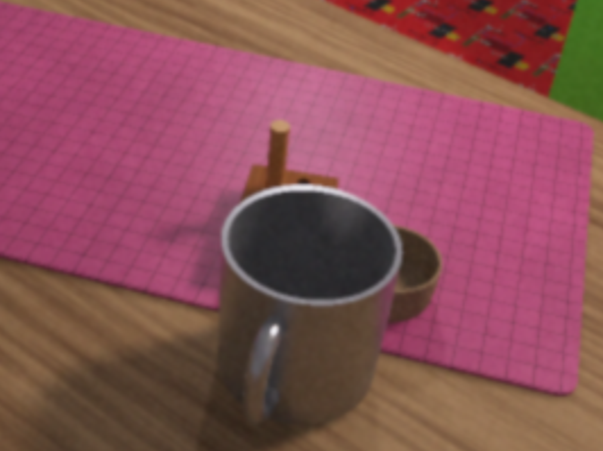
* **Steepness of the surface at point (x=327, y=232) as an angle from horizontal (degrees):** 90
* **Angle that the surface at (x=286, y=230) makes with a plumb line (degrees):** 0
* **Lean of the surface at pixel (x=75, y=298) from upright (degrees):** 90
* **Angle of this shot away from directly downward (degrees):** 50
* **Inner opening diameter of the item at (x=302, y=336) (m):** 0.079
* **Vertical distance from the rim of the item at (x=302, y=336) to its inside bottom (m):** 0.078
